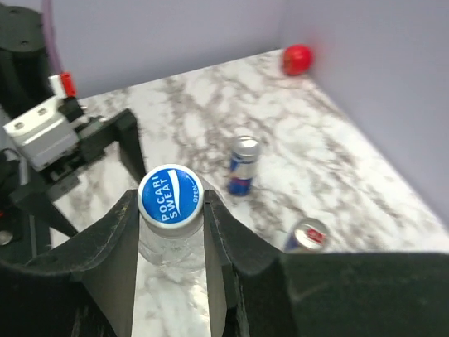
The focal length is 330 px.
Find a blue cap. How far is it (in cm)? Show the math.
Pixel: (170, 190)
Opposite edges: (138, 197), (202, 197)
Apparent size = 202 - 138 = 64 px
True size: about 2.6 cm
Depth = focal length * true size / apparent size = 330 * 2.6 / 64 = 13.4 cm
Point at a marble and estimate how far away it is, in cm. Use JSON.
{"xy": [321, 171], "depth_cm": 69.0}
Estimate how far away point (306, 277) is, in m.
0.032
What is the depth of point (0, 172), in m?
0.577
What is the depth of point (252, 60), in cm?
92.7
